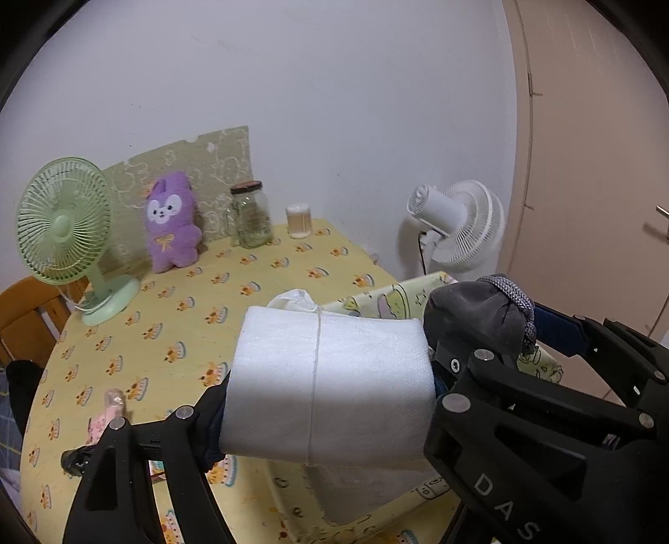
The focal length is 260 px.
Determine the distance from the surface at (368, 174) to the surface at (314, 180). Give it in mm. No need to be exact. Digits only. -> 161
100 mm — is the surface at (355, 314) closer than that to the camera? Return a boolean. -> False
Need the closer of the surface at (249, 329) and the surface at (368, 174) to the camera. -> surface at (249, 329)
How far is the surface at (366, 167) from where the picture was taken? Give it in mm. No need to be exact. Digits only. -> 665
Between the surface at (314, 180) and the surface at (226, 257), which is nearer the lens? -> surface at (226, 257)
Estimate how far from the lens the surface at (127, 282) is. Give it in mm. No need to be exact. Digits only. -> 424
